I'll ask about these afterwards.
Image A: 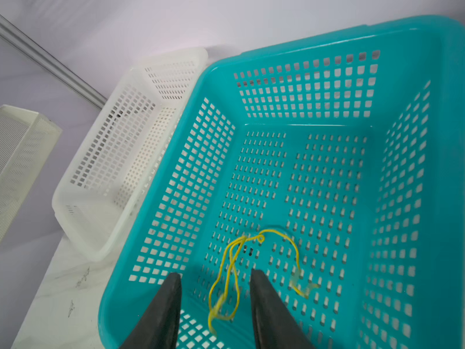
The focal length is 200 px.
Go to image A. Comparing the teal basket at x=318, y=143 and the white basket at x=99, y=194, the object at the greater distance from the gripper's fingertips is the white basket.
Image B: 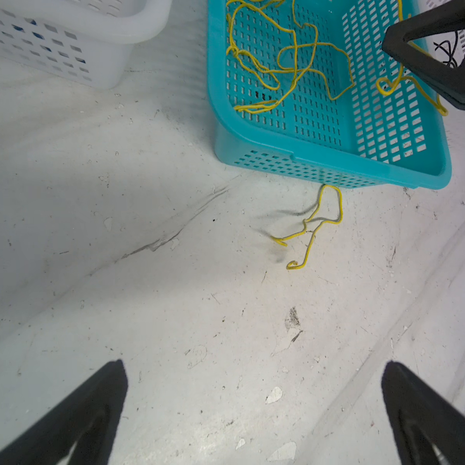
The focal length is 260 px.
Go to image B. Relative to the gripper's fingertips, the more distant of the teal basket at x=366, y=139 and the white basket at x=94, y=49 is the teal basket.
